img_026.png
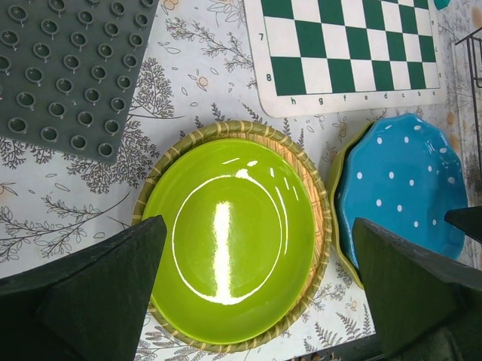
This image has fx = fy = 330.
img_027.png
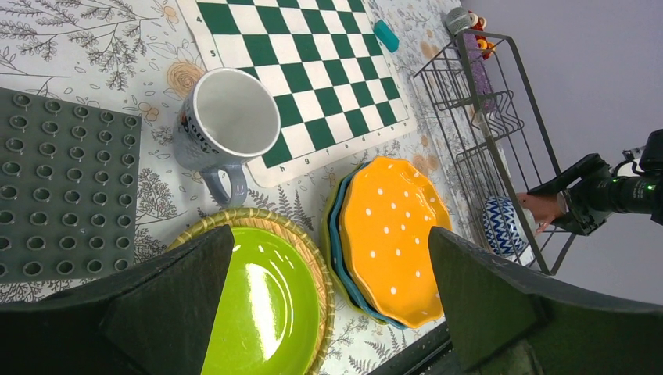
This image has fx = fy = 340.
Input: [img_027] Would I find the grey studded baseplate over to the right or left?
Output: left
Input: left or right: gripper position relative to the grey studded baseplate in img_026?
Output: right
